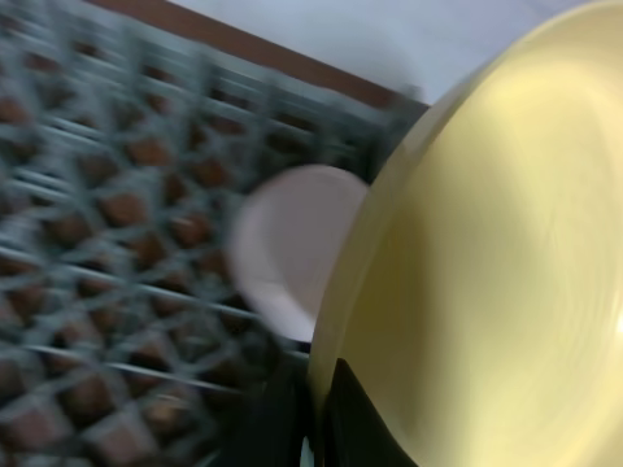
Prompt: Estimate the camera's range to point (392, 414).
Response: The camera is 10.9 centimetres from point (392, 414).

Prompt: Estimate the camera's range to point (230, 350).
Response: The camera is 30.5 centimetres from point (230, 350).

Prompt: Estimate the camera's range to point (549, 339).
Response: The camera is 14.4 centimetres from point (549, 339).

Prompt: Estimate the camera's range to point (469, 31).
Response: The camera is 37.9 centimetres from point (469, 31).

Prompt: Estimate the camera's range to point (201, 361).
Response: The camera is 29.8 centimetres from point (201, 361).

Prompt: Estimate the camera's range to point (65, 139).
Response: The camera is 32.4 centimetres from point (65, 139).

